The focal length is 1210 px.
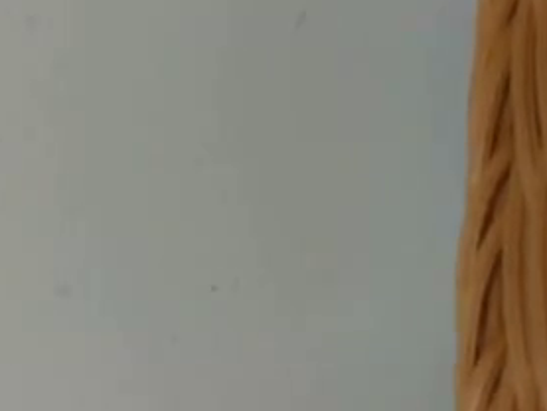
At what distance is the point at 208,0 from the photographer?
0.23 meters

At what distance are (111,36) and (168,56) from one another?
0.039 ft

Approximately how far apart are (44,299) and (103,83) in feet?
0.14

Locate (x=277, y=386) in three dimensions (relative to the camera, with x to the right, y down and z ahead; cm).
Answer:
(0.1, 3.5, 23.1)

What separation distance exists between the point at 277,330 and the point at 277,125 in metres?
0.04

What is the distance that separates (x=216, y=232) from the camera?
0.765ft

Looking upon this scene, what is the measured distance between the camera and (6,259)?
23.6 centimetres

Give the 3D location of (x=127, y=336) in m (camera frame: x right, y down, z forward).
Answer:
(-0.029, 0.026, 0.236)

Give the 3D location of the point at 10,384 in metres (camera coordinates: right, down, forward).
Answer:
(-0.051, 0.035, 0.235)

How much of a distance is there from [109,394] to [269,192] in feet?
0.17

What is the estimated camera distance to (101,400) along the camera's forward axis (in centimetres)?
23.6

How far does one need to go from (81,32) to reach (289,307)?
0.07 meters

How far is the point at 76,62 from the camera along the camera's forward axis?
0.23m

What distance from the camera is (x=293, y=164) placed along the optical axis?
23.2 cm

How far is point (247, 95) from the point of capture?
0.23 metres

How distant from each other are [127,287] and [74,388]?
23mm

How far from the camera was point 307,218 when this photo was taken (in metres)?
0.23

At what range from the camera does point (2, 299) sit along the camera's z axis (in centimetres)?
23.6
